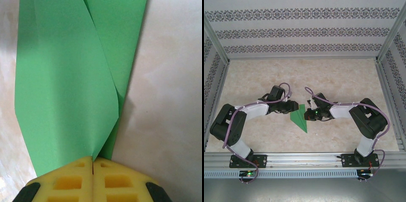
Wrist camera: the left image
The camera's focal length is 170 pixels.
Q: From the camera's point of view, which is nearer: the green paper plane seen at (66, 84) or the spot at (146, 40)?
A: The spot at (146, 40) is nearer the lens.
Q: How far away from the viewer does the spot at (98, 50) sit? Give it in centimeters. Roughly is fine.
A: The depth is 8 cm.
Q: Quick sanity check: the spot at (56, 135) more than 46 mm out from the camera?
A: yes
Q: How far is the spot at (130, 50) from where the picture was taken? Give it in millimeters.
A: The depth is 71 mm.
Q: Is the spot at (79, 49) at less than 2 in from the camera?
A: no
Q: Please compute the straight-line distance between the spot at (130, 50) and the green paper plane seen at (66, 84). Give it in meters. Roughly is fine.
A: Close to 0.04 m.
